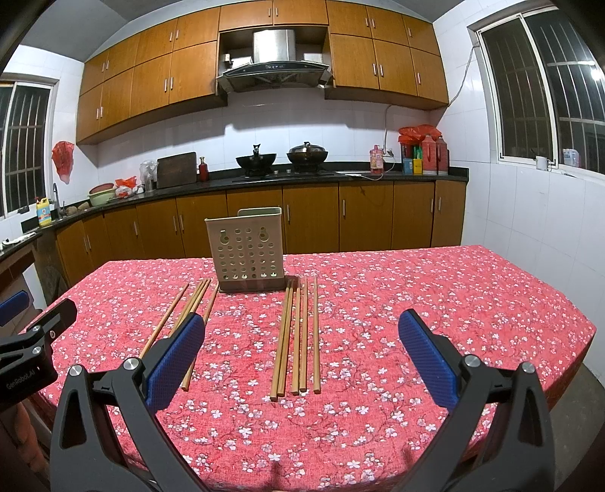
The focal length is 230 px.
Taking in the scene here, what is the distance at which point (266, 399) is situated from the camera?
202 millimetres

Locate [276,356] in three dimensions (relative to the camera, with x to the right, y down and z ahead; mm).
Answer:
(-31, 135, 260)

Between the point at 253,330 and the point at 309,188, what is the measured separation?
50.51 inches

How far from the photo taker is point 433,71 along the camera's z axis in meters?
1.405

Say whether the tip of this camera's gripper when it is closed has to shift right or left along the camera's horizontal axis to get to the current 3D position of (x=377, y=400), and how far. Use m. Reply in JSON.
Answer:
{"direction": "right", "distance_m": 0.077}

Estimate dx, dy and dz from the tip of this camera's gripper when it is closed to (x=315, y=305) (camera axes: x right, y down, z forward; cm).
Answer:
(2.1, 5.8, 23.5)

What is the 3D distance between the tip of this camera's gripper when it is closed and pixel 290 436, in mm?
141

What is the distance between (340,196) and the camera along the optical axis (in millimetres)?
1524

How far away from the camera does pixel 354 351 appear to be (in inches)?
10.41

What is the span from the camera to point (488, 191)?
1328 millimetres

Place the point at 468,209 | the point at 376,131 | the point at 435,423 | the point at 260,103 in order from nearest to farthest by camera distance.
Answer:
the point at 435,423
the point at 468,209
the point at 260,103
the point at 376,131

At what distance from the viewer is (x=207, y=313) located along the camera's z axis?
1.122 feet

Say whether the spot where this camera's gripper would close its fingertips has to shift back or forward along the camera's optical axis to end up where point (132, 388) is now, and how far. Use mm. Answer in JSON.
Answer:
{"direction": "back", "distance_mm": 82}

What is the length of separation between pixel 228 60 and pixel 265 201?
1403 mm

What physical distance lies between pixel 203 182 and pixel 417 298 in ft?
6.052

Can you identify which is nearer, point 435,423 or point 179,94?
point 435,423

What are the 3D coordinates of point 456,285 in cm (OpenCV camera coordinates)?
(30.9, 7.9, 38.9)

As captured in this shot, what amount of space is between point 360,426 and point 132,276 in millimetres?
578

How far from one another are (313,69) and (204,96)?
2.749 feet

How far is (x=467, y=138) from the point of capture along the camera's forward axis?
143.0 centimetres

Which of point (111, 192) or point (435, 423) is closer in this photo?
point (435, 423)

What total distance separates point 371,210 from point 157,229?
155.4 cm

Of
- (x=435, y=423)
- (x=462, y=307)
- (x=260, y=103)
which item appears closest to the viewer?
(x=435, y=423)

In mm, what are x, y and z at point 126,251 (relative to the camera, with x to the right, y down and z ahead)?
(-1411, 49, 1496)

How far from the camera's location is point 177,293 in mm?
411

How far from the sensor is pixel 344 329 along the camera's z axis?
0.306 metres
